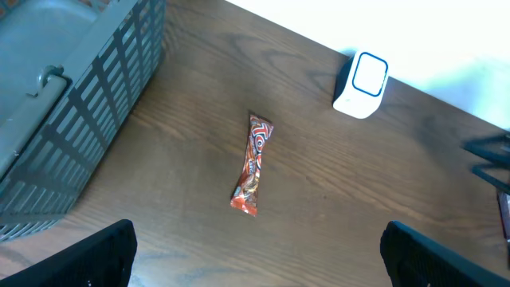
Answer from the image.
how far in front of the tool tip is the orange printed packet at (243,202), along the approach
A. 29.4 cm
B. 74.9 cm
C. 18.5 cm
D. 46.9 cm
A
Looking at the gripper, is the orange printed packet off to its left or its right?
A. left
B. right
A
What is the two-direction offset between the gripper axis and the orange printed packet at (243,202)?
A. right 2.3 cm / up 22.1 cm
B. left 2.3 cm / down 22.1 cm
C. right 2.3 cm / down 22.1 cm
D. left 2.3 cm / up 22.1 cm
B
